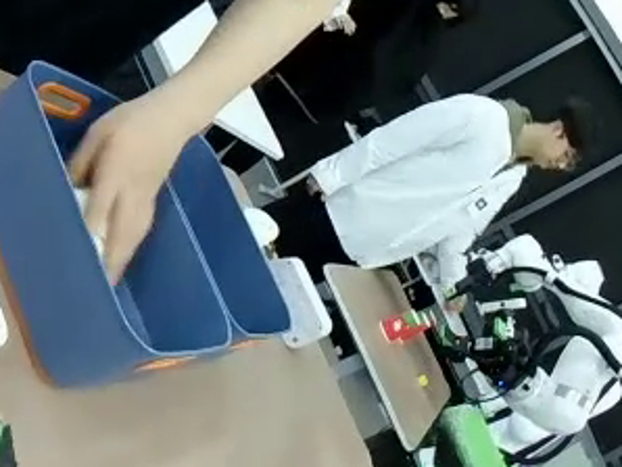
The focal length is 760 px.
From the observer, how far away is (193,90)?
0.686 m

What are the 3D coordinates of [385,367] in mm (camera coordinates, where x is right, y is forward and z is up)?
(216, 2149, -385)

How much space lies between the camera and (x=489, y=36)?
4291mm

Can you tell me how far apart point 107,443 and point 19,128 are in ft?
0.894

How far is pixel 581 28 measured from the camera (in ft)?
13.472

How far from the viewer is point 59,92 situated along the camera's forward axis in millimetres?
678

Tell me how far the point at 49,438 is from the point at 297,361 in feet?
2.096

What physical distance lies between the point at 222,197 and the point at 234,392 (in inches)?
9.67

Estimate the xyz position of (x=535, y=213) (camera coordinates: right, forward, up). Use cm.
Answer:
(132.7, 434.5, 11.5)

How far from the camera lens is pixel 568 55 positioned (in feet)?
13.793

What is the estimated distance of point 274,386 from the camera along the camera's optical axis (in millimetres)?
1013

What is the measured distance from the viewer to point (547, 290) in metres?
1.289

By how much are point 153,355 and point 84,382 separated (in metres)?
0.066

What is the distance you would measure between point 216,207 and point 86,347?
423mm

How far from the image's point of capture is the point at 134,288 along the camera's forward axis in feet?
2.476

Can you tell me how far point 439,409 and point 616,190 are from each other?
230.6 centimetres

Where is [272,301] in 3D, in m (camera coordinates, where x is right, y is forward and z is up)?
(-0.046, 0.917, -0.082)

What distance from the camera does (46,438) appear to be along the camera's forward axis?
0.535 metres
